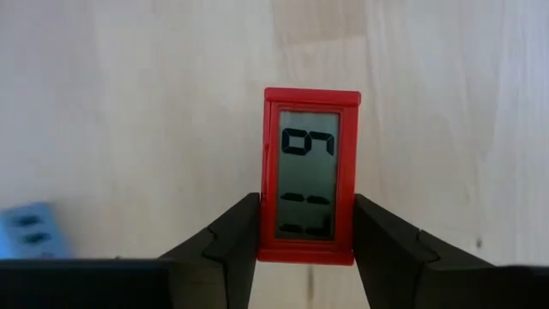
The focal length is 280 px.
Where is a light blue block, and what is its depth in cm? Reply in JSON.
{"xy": [31, 236], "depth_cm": 13.2}
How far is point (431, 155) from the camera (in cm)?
14.1
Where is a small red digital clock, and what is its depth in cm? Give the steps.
Pixel: (310, 116)
Endpoints: (305, 262), (312, 89)
Size in the image = sqrt((312 - 305)**2 + (262 - 89)**2) = 173 px
Real size ~ 6.0 cm
Distance = focal length * real size / size in the image = 280 * 6.0 / 173 = 9.7 cm
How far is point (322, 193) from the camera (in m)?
0.098
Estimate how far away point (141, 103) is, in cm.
14.6
